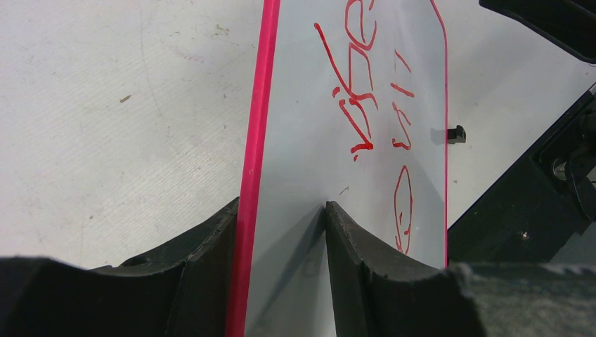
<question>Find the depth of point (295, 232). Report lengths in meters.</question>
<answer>0.131</answer>
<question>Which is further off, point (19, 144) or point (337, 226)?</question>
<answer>point (19, 144)</answer>
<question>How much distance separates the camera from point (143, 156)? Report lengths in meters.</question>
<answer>0.305</answer>
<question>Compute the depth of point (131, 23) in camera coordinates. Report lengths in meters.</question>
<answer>0.313</answer>
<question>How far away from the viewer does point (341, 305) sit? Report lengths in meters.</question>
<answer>0.097</answer>
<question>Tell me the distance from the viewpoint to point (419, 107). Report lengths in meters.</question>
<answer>0.275</answer>
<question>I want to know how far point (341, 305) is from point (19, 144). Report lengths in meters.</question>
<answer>0.345</answer>
